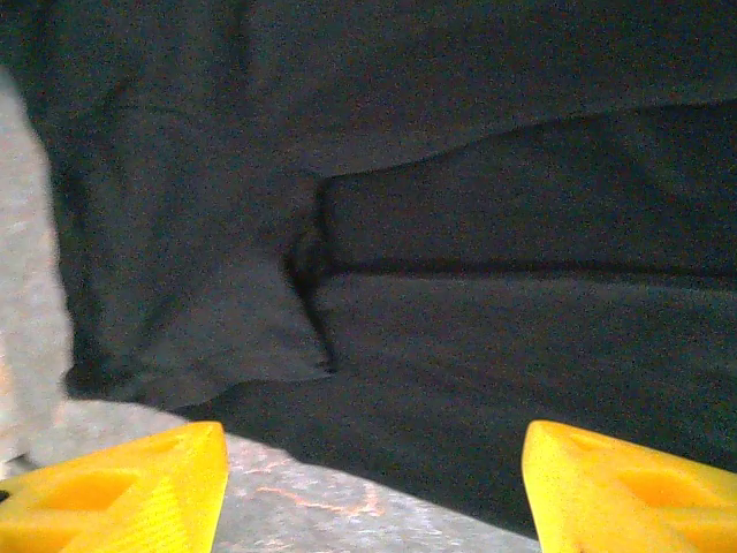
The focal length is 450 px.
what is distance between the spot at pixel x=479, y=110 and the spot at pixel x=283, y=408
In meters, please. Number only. 0.194
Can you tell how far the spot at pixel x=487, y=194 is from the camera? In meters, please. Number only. 0.172
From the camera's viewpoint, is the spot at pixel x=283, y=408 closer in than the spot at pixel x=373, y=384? no
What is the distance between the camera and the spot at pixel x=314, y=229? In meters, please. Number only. 0.217
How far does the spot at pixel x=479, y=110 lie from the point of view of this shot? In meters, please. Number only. 0.168
